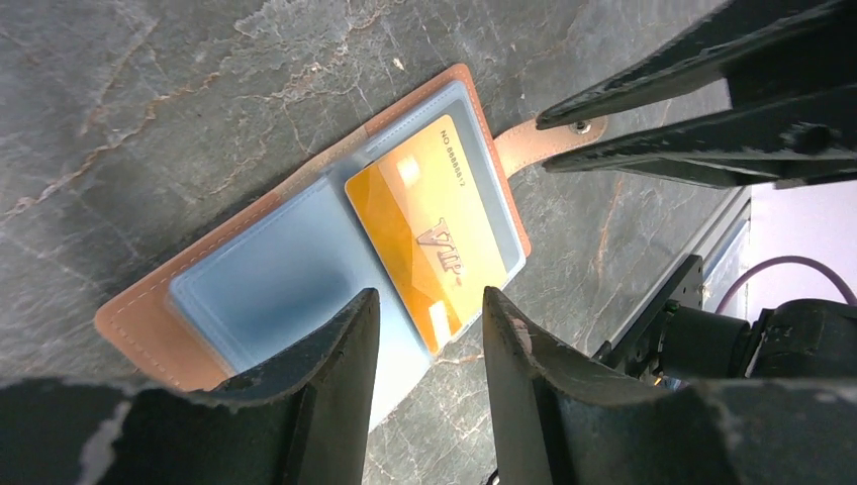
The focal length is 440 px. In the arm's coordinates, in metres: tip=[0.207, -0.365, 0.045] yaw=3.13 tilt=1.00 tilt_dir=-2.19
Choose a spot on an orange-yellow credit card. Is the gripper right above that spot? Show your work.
Orange-yellow credit card: pixel (411, 192)
Going straight down, the gripper lands at: (390, 287)
Offset right in the picture ≈ 0.009 m
Offset up in the picture ≈ 0.036 m
Picture right, in the arm's axes = (cos(yaw), sin(yaw)) = (cos(3.13), sin(3.13)) = (-1.000, 0.012)
Picture up, in the arm's axes = (-sin(yaw), cos(yaw)) = (-0.012, -1.000)
Move = offset right × picture right + offset up × picture up = 0.009 × (-1.000, 0.012) + 0.036 × (-0.012, -1.000) = (-0.009, -0.036) m
Goal = tip + move = (0.207, -0.365) + (-0.009, -0.036) = (0.198, -0.401) m
Length of the move = √((-0.009)² + (-0.036)²) = 0.037 m
Lined up (within 0.02 m)? 0.037 ≥ 0.02, so no
